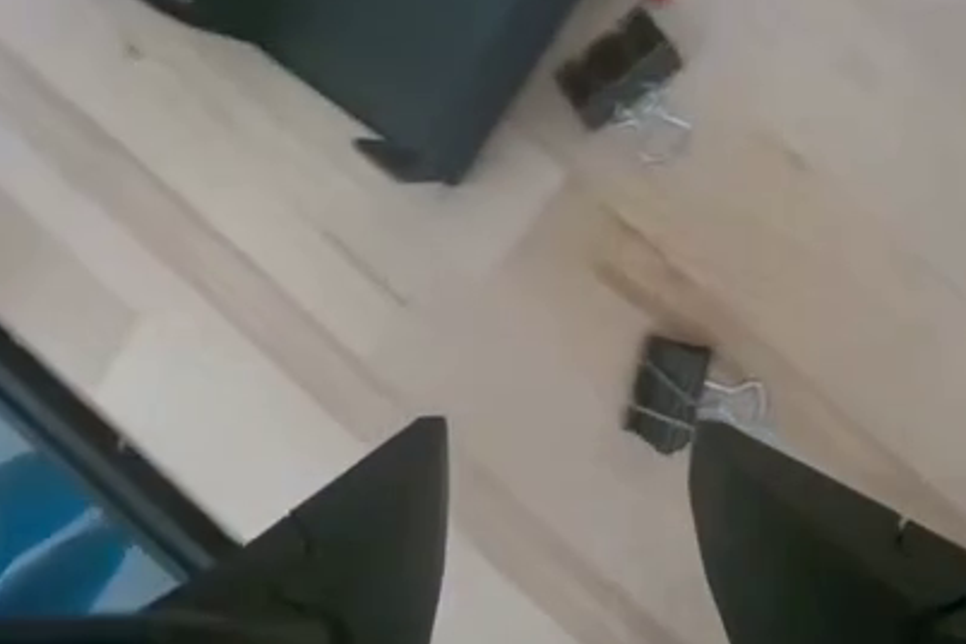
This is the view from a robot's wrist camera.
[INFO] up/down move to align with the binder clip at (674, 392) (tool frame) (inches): 2.1 down
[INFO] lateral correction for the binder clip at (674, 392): right
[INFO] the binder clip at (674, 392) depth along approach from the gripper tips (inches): 4.9
